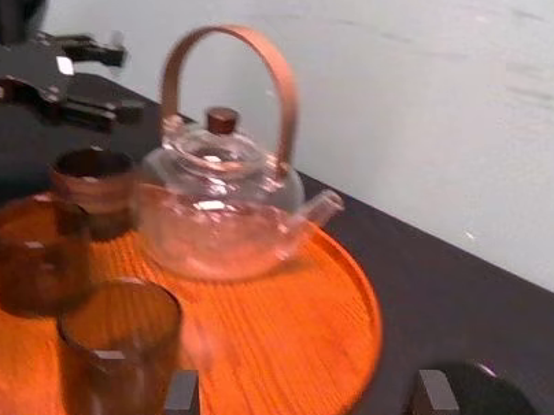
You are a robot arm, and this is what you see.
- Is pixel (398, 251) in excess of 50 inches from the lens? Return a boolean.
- False
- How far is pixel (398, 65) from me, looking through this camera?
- Approximately 21.3 inches
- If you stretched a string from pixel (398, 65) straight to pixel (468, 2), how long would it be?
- Approximately 3.5 inches
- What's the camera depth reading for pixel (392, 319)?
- Approximately 16.2 inches
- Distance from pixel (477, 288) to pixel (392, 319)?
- Approximately 4.1 inches
